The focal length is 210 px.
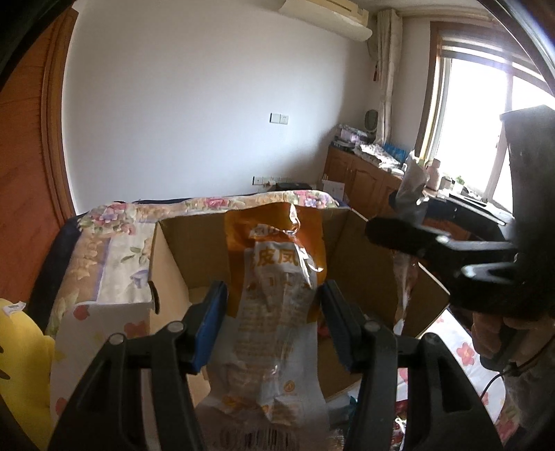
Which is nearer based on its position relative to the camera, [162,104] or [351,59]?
[162,104]

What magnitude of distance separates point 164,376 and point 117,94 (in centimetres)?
190.0

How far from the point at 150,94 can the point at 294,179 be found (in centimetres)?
159.1

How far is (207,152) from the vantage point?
1665 millimetres

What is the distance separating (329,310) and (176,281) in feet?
0.71

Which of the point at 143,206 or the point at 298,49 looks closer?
the point at 143,206

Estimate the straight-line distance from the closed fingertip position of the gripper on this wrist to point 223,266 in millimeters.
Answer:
200

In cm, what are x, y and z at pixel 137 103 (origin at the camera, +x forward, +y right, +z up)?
(117.7, -106.6, 98.7)

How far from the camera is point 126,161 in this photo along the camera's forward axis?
139.6 centimetres

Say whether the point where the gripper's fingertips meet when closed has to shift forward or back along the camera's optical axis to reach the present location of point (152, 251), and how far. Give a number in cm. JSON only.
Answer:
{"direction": "forward", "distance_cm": 5.9}

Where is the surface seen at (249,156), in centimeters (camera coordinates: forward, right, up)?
(183.4, -22.9, 66.1)

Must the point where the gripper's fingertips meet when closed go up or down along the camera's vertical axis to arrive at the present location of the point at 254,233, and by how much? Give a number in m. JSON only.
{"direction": "up", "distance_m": 0.033}

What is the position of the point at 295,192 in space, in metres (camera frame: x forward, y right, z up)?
(1.276, 0.123, 0.228)

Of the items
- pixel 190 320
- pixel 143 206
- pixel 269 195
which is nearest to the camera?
pixel 190 320

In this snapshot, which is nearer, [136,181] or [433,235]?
[433,235]

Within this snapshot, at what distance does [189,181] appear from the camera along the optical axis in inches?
68.61

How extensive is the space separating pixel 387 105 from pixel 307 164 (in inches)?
40.39

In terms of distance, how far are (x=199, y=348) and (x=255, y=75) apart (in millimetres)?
1893

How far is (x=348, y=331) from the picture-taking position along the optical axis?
79 millimetres

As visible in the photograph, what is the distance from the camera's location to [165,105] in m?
1.29

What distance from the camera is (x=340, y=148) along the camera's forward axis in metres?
1.91

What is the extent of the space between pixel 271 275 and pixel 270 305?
0.02 metres

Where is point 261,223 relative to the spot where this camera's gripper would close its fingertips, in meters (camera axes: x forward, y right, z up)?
(0.008, -0.009, 0.039)

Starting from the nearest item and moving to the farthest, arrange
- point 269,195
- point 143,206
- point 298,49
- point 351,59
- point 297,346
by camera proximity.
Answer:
point 297,346
point 143,206
point 269,195
point 298,49
point 351,59

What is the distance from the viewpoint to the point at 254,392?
0.08 metres

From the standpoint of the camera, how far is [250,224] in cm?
13.9

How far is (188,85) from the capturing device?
50.02 inches
